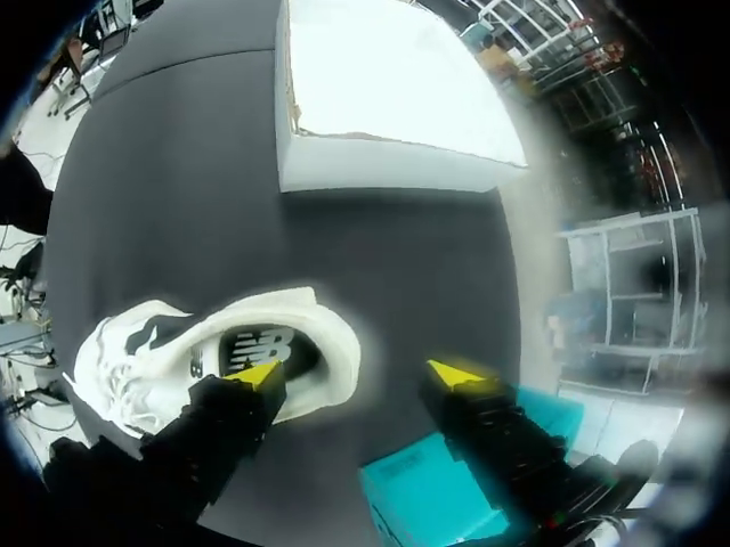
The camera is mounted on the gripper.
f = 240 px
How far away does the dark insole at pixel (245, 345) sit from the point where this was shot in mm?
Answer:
168 millimetres
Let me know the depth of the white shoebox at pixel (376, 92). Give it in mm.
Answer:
156 millimetres
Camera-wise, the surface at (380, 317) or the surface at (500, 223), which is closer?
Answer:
The surface at (380, 317)
